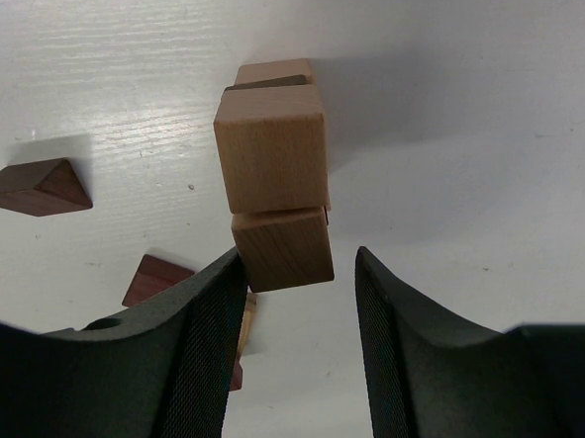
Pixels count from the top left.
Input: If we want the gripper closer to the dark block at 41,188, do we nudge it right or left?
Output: Left.
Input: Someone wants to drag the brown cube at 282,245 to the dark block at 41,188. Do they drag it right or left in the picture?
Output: Left.
